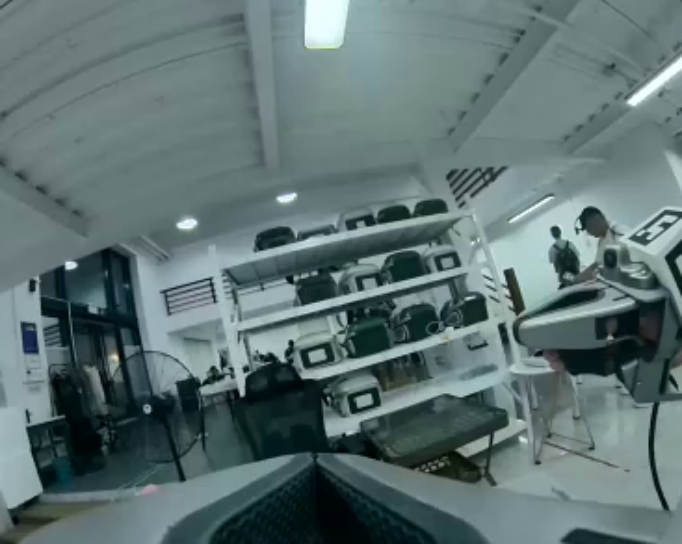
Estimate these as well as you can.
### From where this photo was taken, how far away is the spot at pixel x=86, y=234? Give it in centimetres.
The depth is 208.1 centimetres.

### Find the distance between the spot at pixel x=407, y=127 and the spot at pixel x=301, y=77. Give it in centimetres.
119.8 centimetres

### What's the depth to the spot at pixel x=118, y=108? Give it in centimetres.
Estimated at 137.9 centimetres.

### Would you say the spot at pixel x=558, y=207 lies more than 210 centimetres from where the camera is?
yep

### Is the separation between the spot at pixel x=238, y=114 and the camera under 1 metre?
nope

